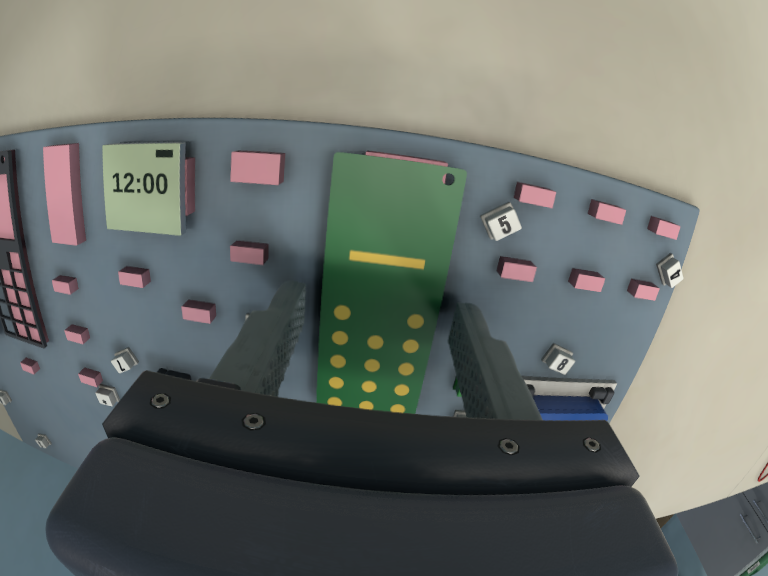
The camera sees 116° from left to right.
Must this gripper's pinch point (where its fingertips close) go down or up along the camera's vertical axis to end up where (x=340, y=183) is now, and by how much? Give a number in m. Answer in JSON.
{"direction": "up", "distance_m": 0.051}

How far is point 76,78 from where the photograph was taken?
0.131 metres

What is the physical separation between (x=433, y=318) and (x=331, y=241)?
0.182 feet

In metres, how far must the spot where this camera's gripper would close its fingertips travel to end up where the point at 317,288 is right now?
0.031

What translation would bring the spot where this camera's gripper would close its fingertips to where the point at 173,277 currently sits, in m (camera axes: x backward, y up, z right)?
(-0.006, 0.016, -0.103)

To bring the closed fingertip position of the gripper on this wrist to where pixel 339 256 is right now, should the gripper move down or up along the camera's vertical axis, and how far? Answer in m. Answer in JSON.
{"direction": "up", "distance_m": 0.024}

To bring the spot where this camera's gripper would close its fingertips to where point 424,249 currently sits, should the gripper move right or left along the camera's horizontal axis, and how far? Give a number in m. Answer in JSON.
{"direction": "right", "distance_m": 0.018}

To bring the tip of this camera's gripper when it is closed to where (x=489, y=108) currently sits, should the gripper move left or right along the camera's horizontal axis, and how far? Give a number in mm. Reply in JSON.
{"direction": "right", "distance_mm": 47}

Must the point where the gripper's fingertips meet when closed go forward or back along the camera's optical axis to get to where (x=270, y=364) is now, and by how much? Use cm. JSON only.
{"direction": "back", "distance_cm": 5.6}

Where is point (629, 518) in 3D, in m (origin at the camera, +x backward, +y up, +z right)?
(-0.051, -0.042, 0.045)

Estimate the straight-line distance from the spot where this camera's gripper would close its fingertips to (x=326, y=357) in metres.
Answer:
0.035

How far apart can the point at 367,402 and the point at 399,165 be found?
116 mm

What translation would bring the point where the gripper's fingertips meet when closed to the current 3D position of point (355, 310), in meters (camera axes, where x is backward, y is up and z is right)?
(-0.001, 0.001, -0.010)

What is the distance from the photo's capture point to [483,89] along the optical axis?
141 millimetres

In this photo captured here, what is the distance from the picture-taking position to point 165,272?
16.9 cm

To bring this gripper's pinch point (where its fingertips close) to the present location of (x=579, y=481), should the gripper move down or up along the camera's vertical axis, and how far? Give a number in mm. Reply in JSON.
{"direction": "down", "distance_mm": 27}

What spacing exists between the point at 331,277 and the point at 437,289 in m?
0.045

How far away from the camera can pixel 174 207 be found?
0.142m

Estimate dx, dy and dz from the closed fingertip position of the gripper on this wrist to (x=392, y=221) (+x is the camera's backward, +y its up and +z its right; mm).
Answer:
(15, 37, 5)

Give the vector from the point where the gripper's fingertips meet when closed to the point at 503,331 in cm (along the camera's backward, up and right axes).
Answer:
(-1.6, -1.1, 6.1)
